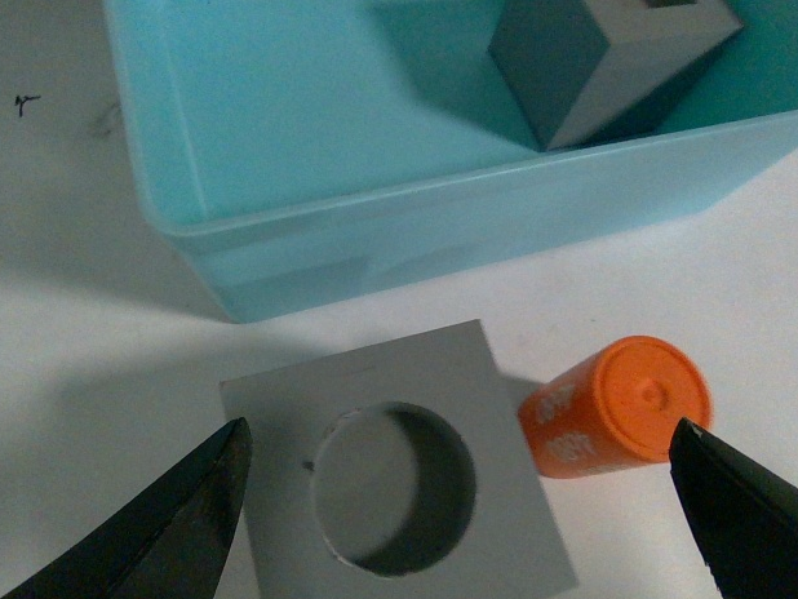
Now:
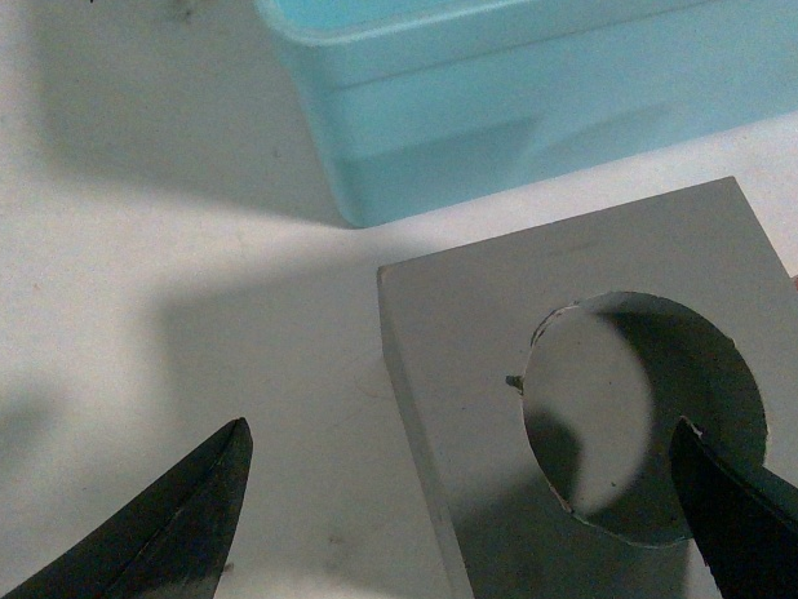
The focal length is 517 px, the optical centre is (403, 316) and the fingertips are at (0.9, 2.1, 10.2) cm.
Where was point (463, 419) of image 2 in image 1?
[268, 492]
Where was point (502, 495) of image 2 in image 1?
[292, 546]
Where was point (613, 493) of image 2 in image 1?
[380, 542]
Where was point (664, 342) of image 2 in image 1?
[430, 431]
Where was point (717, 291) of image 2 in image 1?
[457, 402]
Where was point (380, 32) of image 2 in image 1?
[220, 229]
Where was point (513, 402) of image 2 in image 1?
[305, 480]
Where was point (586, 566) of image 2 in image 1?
[344, 594]
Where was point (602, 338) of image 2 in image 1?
[386, 429]
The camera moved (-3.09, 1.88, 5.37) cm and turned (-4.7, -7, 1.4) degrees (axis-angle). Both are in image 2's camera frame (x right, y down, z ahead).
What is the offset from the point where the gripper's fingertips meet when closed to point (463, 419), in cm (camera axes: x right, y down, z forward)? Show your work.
Same point in image 1: (268, 492)
Lens distortion: small
With the camera's turn undone = (268, 492) rotated by (4.7, 7, -1.4) degrees = (340, 445)
Disparity in x = 340 - 463 = -123 px
Pixels from centre = 340 - 403 = -63 px
Depth = (focal length * move right - pixels from centre * move ahead) / disparity = (517 * (-3.09) - (-63) * 5.37) / (-123) = (-1597.53 - (-338.31)) / (-123) = -1259.22 / (-123) = 10.2 cm
Right of the camera = (x - centre x) * depth / focal length = (463 - 403) * 10.2 / 517 = 1.2 cm
Down from the camera = (y - centre y) * depth / focal length = (419 - 316) * 10.2 / 517 = 2.0 cm
Offset = (right, down, depth) - fingertips = (1.2, 2.0, 10.2) - (0.9, 2.1, 10.2) = (0.3, -0.1, 0.0) cm
Would the fingertips close on that exact spot? yes
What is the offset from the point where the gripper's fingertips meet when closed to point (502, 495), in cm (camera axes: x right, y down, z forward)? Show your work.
Same point in image 1: (292, 546)
Lens distortion: small
With the camera's turn undone = (292, 546) rotated by (4.7, 7, -1.4) degrees = (364, 495)
Disparity in x = 364 - 502 = -138 px
Pixels from centre = 364 - 403 = -39 px
Depth = (focal length * move right - pixels from centre * move ahead) / disparity = (517 * (-3.09) - (-39) * 5.37) / (-138) = (-1597.53 - (-209.43)) / (-138) = -1388.1 / (-138) = 10.1 cm
Right of the camera = (x - centre x) * depth / focal length = (502 - 403) * 10.1 / 517 = 1.9 cm
Down from the camera = (y - centre y) * depth / focal length = (495 - 316) * 10.1 / 517 = 3.5 cm
Offset = (right, down, depth) - fingertips = (1.9, 3.5, 10.1) - (0.9, 2.1, 10.2) = (1.0, 1.4, -0.1) cm
Would the fingertips close on that exact spot? maybe
